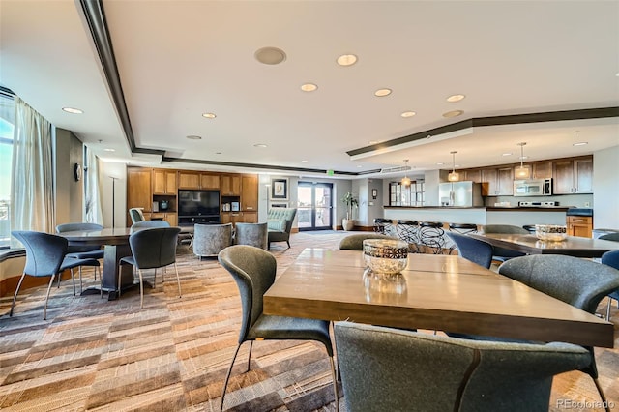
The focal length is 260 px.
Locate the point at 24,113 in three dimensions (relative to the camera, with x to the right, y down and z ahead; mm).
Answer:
(-3483, -1130, 3238)

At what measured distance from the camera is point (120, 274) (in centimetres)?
322

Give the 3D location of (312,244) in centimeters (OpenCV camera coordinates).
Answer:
(10, 109, 758)

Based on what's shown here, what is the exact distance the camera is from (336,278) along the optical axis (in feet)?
4.46

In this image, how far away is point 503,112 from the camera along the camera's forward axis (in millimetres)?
3516

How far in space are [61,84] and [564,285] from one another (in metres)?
3.97

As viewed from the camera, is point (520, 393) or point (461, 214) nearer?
point (520, 393)

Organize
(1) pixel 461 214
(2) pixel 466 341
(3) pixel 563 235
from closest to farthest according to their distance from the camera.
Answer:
(2) pixel 466 341 → (3) pixel 563 235 → (1) pixel 461 214

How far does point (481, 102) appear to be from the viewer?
3.16 meters

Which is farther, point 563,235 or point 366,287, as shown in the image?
point 563,235

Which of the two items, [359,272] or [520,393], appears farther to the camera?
[359,272]

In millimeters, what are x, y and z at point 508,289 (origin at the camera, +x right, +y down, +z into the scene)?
(885, 373, 1180)

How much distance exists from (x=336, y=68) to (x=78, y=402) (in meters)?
2.99

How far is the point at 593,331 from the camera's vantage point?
2.76 ft

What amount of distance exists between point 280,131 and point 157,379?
12.2 ft

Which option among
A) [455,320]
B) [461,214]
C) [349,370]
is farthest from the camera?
[461,214]

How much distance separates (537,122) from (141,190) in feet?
29.1

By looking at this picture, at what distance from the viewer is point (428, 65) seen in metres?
2.34

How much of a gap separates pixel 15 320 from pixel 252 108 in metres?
3.26

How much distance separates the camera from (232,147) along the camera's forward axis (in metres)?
5.85

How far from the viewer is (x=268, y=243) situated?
6684 millimetres

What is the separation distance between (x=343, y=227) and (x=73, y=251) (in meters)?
9.16

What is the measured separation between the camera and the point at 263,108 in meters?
3.45
